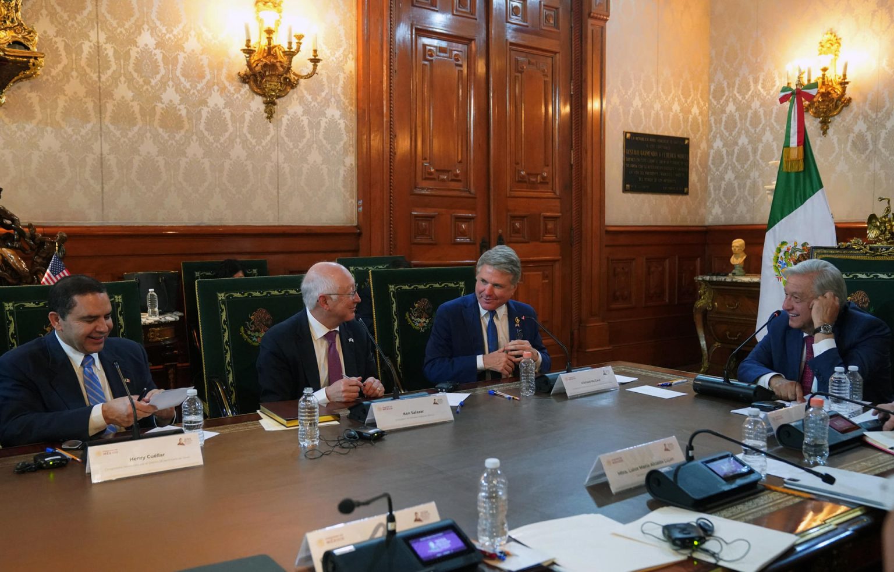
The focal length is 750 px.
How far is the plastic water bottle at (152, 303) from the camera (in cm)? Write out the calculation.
Opposite edges: (151, 288), (153, 318)
Real size ≈ 16.3 cm
Size in the image = √((153 − 151)² + (318 − 288)²) = 30 px
Distance = focal length × real size / size in the image = 750 × 16.3 / 30 = 407.5 cm
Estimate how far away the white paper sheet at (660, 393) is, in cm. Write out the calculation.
Opposite edges: (626, 389), (686, 394)
Real size ≈ 20.7 cm
Size in the image = √((686 − 626)² + (394 − 389)²) = 60 px
Distance = focal length × real size / size in the image = 750 × 20.7 / 60 = 258.8 cm
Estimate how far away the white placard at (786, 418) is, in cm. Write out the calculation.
Opposite edges: (768, 422), (805, 411)
Real size ≈ 10.9 cm
Size in the image = √((805 − 768)² + (422 − 411)²) = 39 px
Distance = focal length × real size / size in the image = 750 × 10.9 / 39 = 209.6 cm
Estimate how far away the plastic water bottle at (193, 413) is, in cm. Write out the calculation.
Opposite edges: (197, 390), (199, 443)
Real size ≈ 14.1 cm
Size in the image = √((199 − 197)² + (443 − 390)²) = 53 px
Distance = focal length × real size / size in the image = 750 × 14.1 / 53 = 199.5 cm
